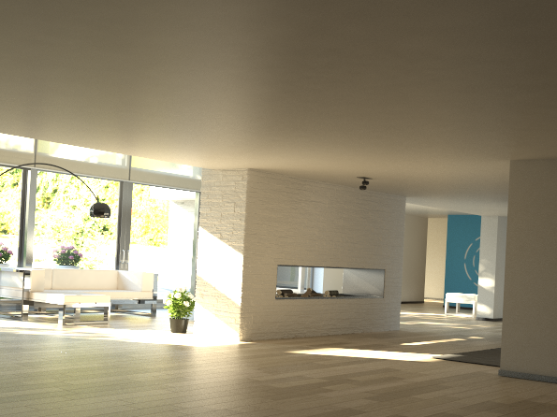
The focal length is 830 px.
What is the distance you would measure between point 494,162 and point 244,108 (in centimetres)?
319

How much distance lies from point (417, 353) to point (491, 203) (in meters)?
4.42

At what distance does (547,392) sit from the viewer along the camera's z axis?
22.1 feet

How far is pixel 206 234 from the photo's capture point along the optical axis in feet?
31.6

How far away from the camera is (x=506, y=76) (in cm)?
441

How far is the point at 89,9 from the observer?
3.46m

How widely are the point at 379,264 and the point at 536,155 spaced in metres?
4.64

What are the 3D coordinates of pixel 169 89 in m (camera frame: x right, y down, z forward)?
(-0.66, -0.73, 5.07)

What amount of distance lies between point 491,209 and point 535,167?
22.2 feet

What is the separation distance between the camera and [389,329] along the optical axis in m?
12.0

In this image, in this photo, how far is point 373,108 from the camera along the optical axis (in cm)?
546

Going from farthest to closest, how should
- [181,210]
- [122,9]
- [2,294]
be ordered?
[181,210], [2,294], [122,9]

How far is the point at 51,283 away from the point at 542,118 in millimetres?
7651

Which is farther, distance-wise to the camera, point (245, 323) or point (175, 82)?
point (245, 323)

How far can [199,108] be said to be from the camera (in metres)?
5.71

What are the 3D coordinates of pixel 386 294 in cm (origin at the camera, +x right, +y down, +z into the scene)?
(152, 122, 1190)

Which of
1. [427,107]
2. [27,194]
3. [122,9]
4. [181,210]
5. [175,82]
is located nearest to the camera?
[122,9]

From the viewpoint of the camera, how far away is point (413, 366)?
7.95m

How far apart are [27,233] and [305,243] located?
4208 mm

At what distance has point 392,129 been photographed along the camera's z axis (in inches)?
246

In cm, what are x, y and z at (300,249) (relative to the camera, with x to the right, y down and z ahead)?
(26, 50, 1019)

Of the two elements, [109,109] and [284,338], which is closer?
[109,109]

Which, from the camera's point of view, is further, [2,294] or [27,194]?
[27,194]
